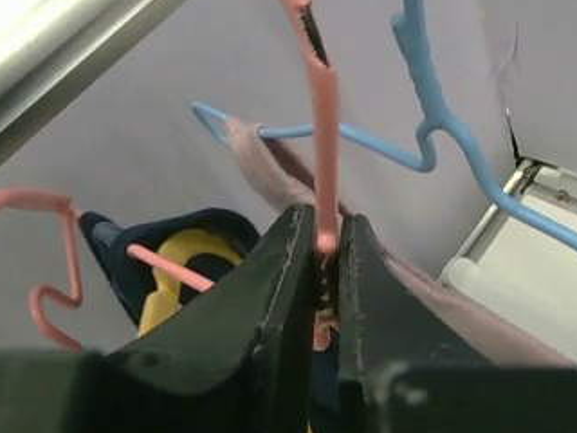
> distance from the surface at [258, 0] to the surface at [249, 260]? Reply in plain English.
My estimate is 32.1 centimeters.
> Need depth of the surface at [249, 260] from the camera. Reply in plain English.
11.2 centimeters.
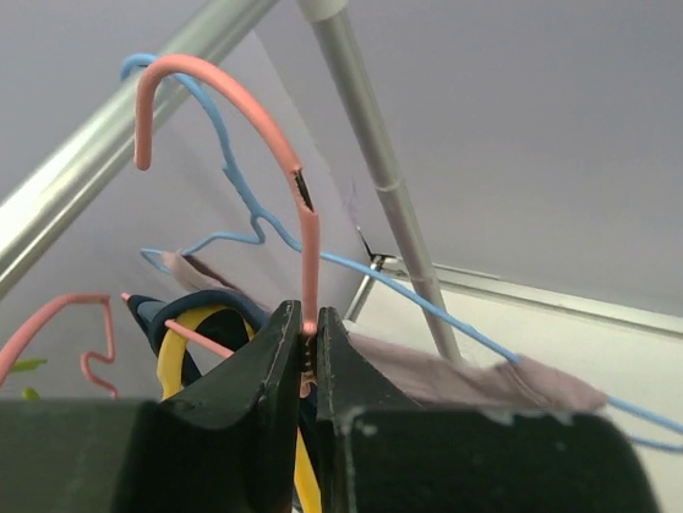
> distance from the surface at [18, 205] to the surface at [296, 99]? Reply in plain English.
My estimate is 47.7 centimeters.
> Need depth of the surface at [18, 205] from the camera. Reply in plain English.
14.1 centimeters.
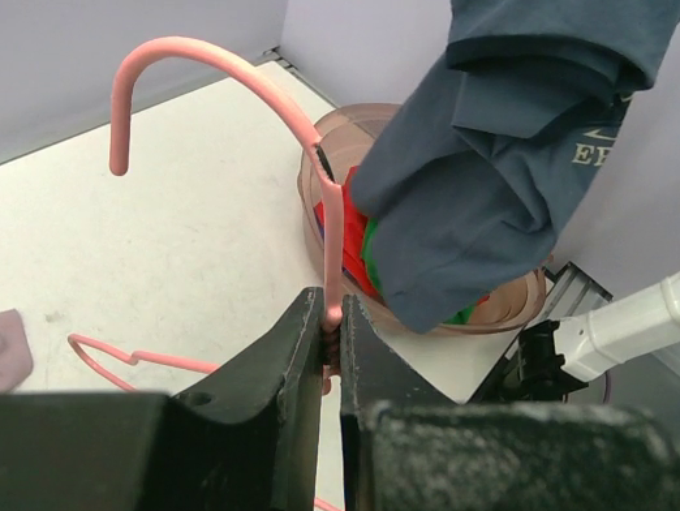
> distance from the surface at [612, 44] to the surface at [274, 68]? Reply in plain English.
My estimate is 80.3 centimeters.
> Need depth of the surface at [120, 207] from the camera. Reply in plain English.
74.5 centimeters.
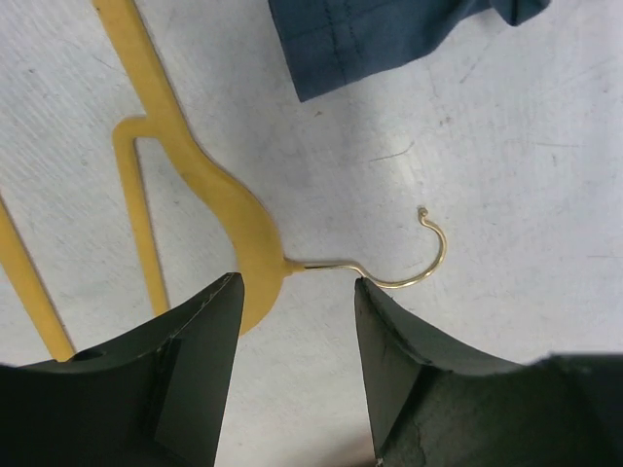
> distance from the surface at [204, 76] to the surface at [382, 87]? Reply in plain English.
My estimate is 6.8 centimeters.
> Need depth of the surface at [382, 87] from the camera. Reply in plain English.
14.9 centimeters.
